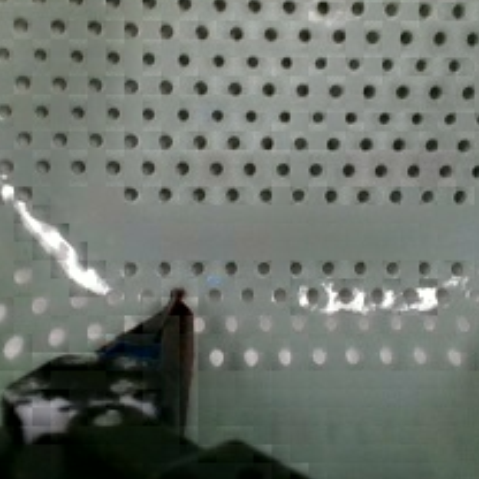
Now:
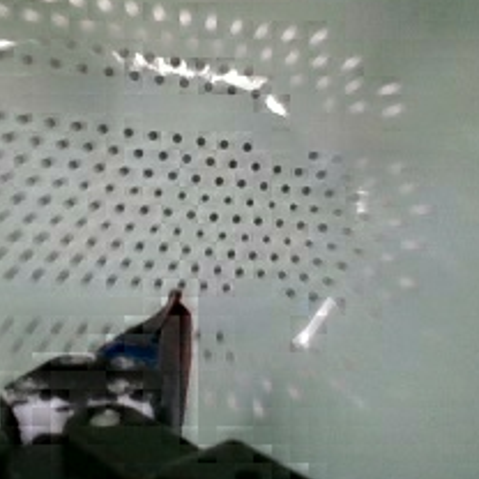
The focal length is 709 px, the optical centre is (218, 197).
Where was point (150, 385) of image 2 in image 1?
on the gripper
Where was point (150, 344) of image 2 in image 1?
on the gripper
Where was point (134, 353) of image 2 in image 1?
on the gripper
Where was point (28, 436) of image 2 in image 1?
on the gripper
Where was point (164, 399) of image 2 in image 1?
on the gripper
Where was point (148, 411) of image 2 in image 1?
on the gripper
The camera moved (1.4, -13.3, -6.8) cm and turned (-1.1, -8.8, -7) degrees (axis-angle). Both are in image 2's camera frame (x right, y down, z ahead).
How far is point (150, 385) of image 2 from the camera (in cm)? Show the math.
In image 1: it moves with the camera, so can't triangulate
Depth ≈ 11.5 cm
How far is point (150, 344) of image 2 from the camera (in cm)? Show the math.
In image 1: it moves with the camera, so can't triangulate
Depth ≈ 13.2 cm
